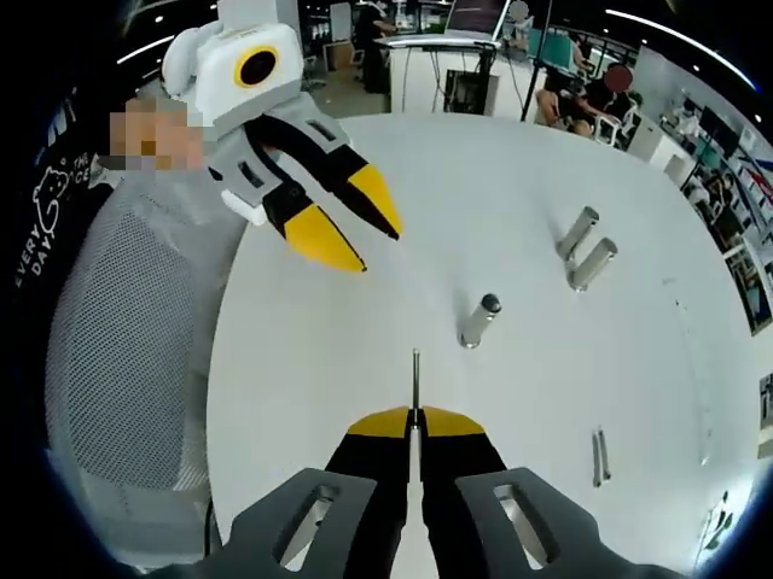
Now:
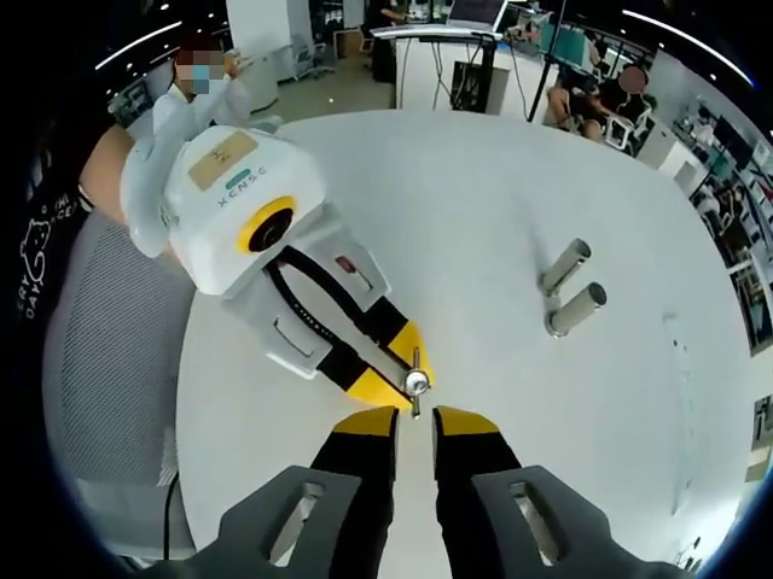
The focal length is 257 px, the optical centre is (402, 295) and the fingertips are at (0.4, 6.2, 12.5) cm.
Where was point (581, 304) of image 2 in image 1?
[596, 258]
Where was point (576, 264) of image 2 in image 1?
[589, 228]
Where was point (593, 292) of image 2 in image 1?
[606, 243]
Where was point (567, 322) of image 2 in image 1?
[585, 277]
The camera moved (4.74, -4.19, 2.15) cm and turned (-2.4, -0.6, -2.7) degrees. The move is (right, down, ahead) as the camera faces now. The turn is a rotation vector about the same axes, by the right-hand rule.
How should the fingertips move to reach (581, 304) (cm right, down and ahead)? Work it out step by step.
In image 1: (596, 258)
Lens distortion: too large to triangulate
Estimated depth ≈ 15.9 cm
Right of the camera ≈ 13.4 cm
Down from the camera ≈ 0.7 cm
Offset = (right, down, depth) − fingertips = (13.4, 0.7, 15.9) − (0.4, 6.2, 12.5) = (13.0, -5.5, 3.4) cm
Between the fingers? no
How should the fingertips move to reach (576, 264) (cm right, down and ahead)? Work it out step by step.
In image 1: (589, 228)
Lens distortion: too large to triangulate
Estimated depth ≈ 17.1 cm
Right of the camera ≈ 14.0 cm
Down from the camera ≈ -2.4 cm
Offset = (right, down, depth) − fingertips = (14.0, -2.4, 17.1) − (0.4, 6.2, 12.5) = (13.6, -8.6, 4.6) cm
Between the fingers? no
